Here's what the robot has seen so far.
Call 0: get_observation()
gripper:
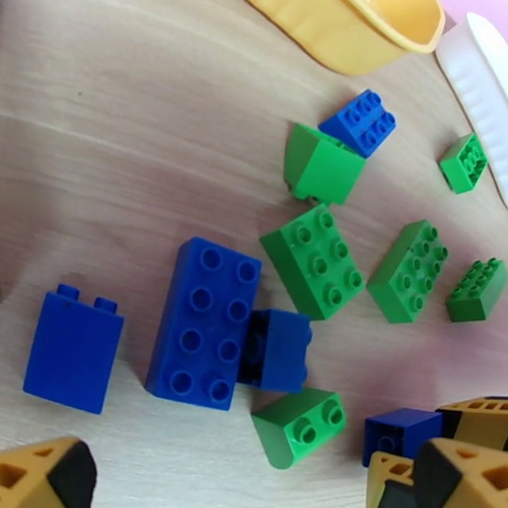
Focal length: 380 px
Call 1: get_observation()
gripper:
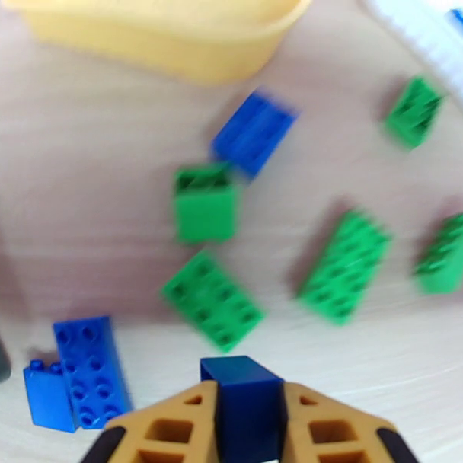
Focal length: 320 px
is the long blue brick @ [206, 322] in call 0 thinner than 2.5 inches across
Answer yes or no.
yes
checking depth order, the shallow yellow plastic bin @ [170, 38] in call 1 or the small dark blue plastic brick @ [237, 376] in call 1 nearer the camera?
The small dark blue plastic brick, by the look of it.
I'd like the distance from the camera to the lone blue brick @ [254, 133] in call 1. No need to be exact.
I'd say 7 inches.
